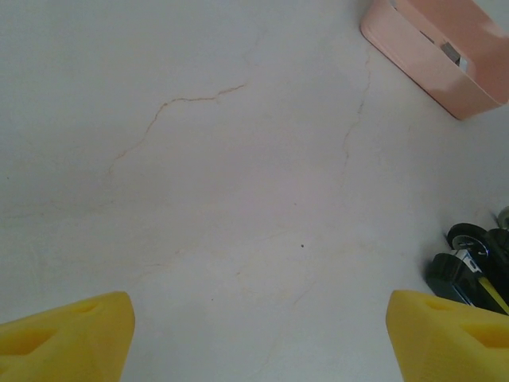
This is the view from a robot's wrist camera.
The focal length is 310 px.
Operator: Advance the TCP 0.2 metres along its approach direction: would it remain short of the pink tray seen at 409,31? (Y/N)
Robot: Y.
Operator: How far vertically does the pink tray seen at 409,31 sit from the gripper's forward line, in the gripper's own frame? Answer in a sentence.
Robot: From the hand camera's perspective, the pink tray seen at 409,31 is offset from the gripper centerline by 0.08 metres up.
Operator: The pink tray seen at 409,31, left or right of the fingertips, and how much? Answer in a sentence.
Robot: The off-center distance of the pink tray seen at 409,31 from the gripper centerline is 0.15 metres to the right.
